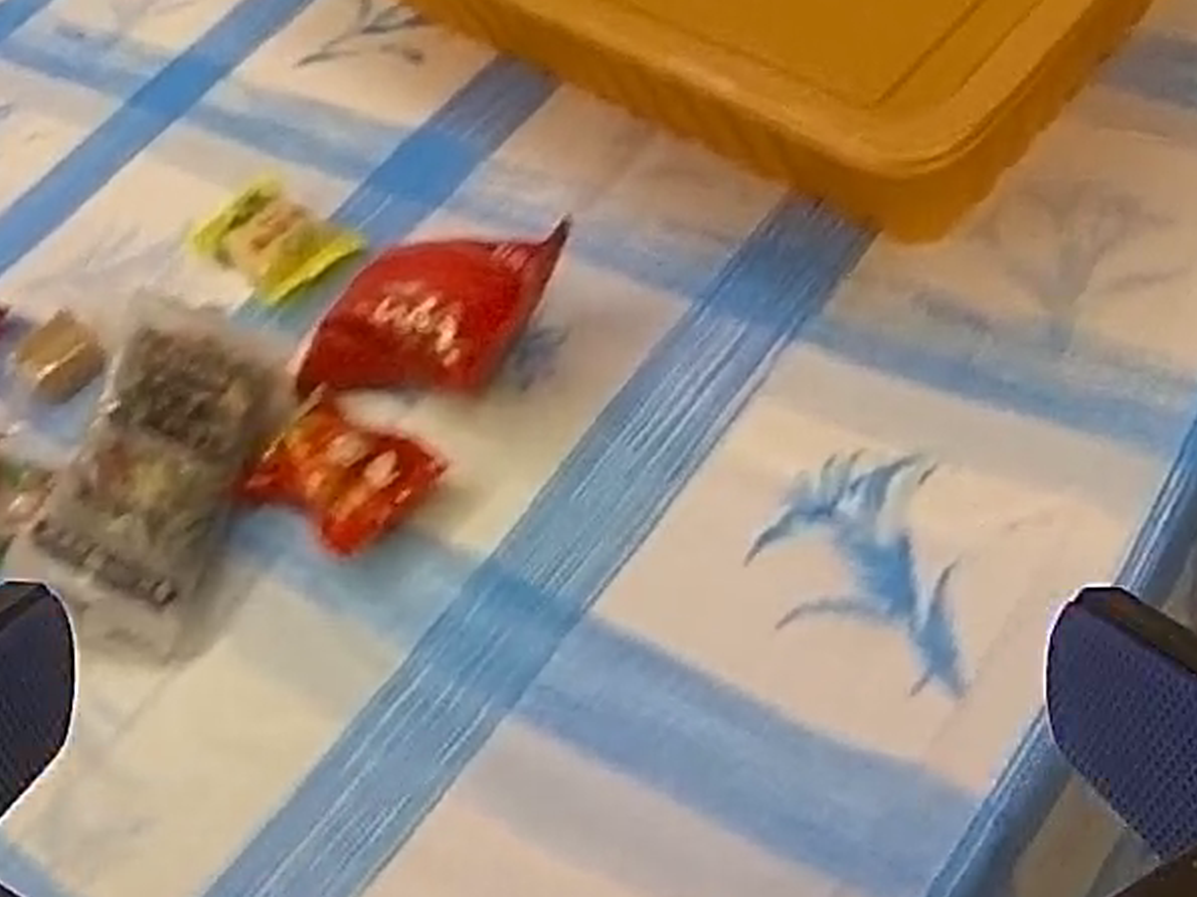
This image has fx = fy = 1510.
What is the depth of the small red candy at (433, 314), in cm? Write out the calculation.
Actual size: about 3.6 cm
Edges: (424, 241), (444, 389)
Size in the image = sqrt((444 - 424)^2 + (389 - 241)^2) = 149 px
Distance = focal length * actual size / size in the image = 1510 * 3.6 / 149 = 36.5 cm
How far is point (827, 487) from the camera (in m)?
0.318
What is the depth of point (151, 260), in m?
0.435
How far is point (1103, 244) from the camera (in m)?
0.348
